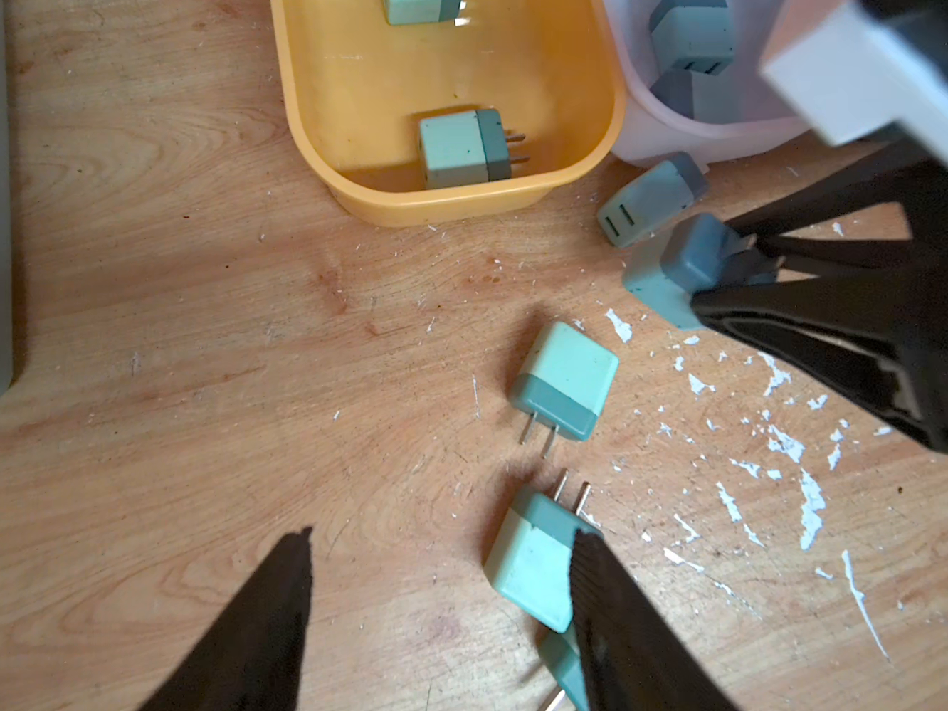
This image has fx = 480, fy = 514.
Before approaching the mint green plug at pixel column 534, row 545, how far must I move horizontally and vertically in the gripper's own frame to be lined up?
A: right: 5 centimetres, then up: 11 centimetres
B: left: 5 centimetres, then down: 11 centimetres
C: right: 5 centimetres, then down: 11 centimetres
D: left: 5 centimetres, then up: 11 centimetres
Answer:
C
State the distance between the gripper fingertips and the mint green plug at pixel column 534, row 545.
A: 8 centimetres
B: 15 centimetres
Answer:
B
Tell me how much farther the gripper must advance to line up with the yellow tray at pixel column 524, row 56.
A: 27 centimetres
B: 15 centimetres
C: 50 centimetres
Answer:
A
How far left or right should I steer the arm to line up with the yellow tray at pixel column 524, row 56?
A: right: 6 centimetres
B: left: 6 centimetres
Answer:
A
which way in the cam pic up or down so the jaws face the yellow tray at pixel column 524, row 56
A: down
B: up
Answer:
B
